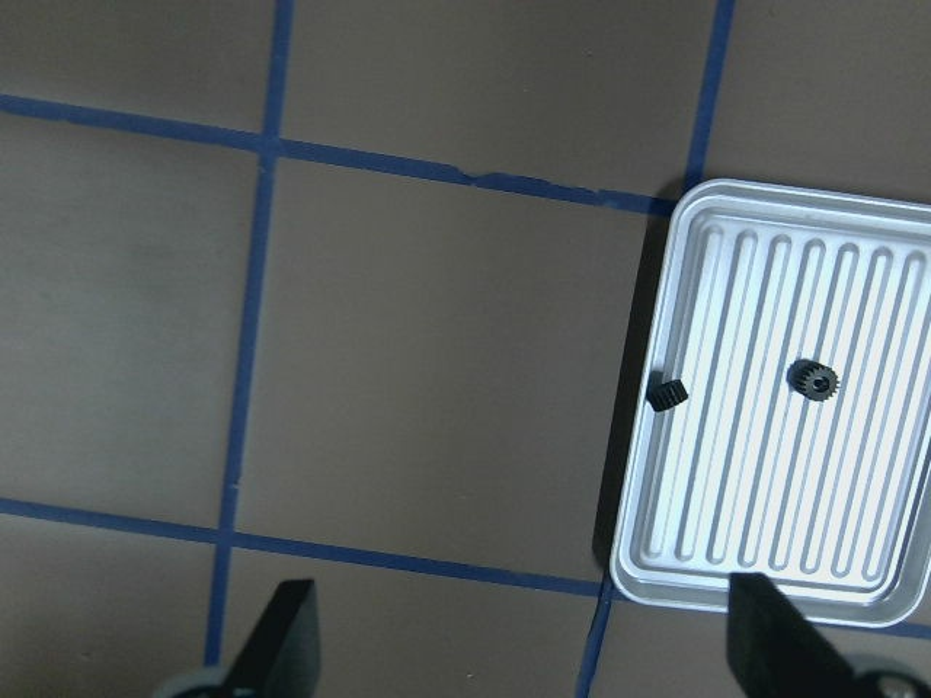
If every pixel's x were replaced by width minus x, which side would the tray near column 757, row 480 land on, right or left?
left
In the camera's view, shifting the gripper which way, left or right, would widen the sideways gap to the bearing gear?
left
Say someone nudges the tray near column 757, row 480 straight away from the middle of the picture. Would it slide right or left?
right
